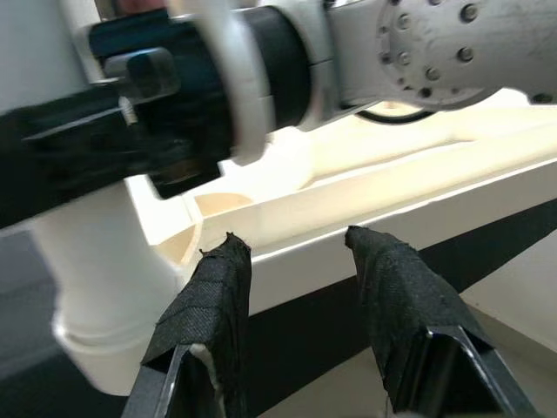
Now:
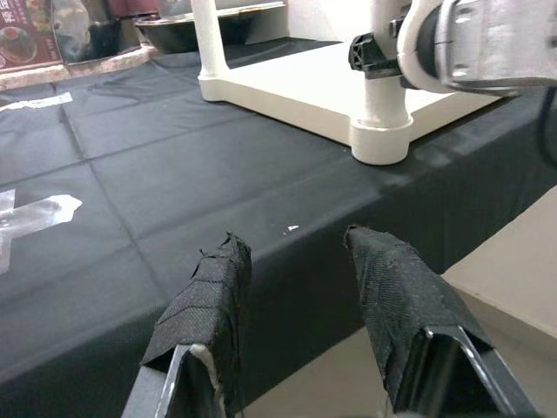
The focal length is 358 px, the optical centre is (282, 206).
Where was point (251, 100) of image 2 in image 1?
hidden
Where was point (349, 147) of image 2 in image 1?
hidden
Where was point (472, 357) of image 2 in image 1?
on the gripper
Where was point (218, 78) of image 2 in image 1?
hidden
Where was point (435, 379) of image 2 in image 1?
on the gripper
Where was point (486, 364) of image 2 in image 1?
on the gripper
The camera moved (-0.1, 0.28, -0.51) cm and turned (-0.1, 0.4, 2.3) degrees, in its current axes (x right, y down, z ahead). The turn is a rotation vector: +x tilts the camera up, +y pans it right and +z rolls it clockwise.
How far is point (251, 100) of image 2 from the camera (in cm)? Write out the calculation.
Match in image 1: hidden, so can't triangulate
Depth by eye ≈ 51.6 cm
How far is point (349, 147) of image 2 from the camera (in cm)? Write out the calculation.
Match in image 1: hidden, so can't triangulate
Depth by eye ≈ 38.6 cm
